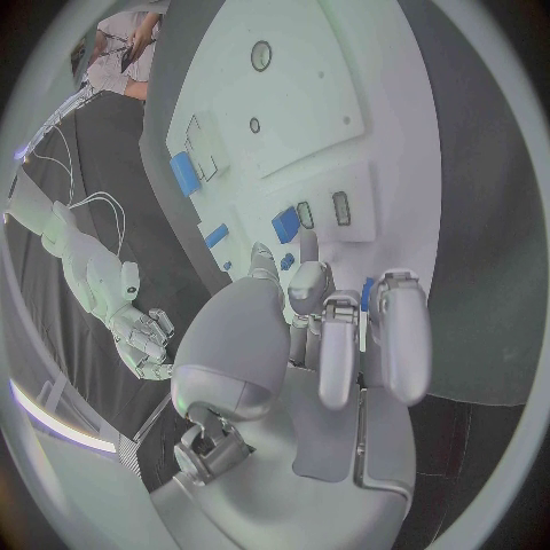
Prompt: Along the viewing direction, how far away is the spot at pixel (218, 124) in m? Round it.
Response: 0.14

Prompt: is the spot at pixel (296, 196) nearer to camera compared to the board at (332, 116)
Response: no

